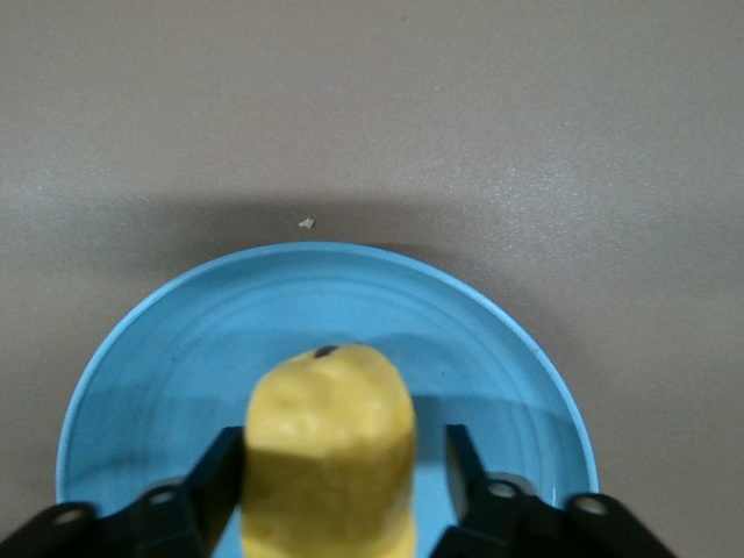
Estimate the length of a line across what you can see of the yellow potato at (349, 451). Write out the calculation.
True size ≈ 5.4 cm
Edges: (247, 451), (414, 451)
Size in pixels = 414 - 247 = 167 px
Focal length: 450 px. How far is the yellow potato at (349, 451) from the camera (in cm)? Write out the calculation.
Distance from the camera = focal length · true size / size in pixels = 450 · 5.4 / 167 = 14.6 cm
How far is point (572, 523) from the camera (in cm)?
10.0
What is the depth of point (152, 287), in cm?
18.1
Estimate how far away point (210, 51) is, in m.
0.167
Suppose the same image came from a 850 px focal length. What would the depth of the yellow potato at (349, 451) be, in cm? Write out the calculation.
Distance from the camera = focal length · true size / size in pixels = 850 · 5.4 / 167 = 27.5 cm
